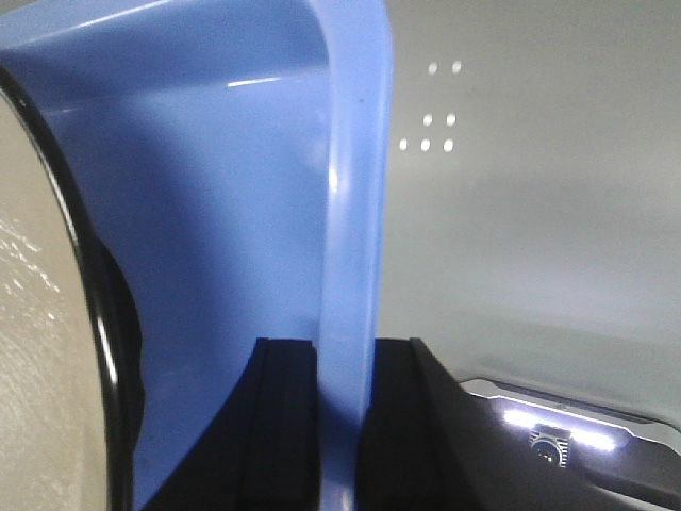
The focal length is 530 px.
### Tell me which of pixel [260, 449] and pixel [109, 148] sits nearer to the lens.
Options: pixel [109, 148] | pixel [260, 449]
pixel [260, 449]

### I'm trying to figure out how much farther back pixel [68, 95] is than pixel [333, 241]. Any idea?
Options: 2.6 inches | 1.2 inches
2.6 inches

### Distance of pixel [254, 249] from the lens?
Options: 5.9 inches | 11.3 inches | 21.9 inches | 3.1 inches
5.9 inches

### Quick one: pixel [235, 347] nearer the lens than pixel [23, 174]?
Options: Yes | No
No

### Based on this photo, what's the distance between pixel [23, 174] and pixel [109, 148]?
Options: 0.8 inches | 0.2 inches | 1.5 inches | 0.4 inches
1.5 inches

